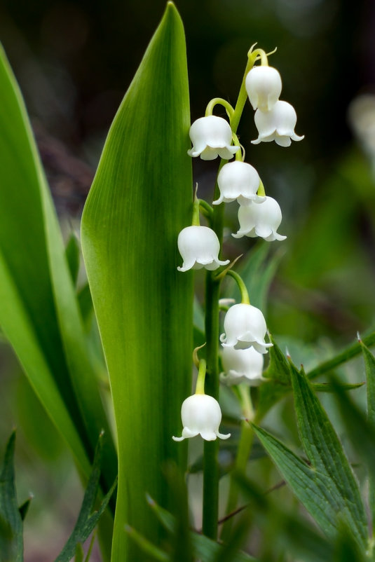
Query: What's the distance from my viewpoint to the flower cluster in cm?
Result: roughly 10.7 cm
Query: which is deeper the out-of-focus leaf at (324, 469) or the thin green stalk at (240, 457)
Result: the thin green stalk
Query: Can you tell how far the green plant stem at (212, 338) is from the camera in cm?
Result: roughly 11.0 cm
